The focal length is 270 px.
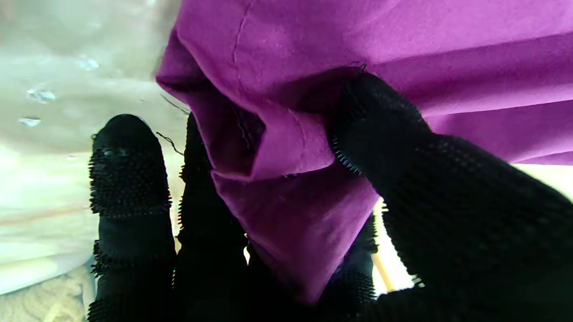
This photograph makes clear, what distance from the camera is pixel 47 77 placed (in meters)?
0.065

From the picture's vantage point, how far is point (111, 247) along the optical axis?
93 mm

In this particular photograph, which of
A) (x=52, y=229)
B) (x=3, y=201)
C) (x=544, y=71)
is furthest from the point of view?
(x=52, y=229)

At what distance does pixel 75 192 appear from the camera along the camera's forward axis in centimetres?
14.3

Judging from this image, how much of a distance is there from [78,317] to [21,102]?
0.375 meters

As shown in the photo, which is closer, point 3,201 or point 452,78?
point 452,78

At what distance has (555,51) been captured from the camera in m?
0.092

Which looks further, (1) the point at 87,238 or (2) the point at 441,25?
(1) the point at 87,238

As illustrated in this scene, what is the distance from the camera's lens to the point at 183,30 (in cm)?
6.3

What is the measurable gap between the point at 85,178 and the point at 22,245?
0.189m

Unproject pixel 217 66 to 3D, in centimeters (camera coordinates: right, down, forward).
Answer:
(-1.8, -2.5, 7.3)

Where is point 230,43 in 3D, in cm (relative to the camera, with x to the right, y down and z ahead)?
(-1.4, -3.0, 7.0)

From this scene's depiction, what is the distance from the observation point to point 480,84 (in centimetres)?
9.8

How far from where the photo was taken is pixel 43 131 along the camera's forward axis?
8.6 centimetres

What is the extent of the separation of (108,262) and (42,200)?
0.296 feet

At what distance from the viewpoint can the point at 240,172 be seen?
0.275 feet

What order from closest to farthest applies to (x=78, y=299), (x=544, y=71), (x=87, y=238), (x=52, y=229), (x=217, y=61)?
(x=217, y=61), (x=544, y=71), (x=52, y=229), (x=87, y=238), (x=78, y=299)

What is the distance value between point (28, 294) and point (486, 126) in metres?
0.485

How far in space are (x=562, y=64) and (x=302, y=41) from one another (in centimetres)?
9.0

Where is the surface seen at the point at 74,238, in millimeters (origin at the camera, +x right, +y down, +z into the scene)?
(-206, 76, 254)

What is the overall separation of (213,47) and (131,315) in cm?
8.7

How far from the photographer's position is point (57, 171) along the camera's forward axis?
11.6 cm
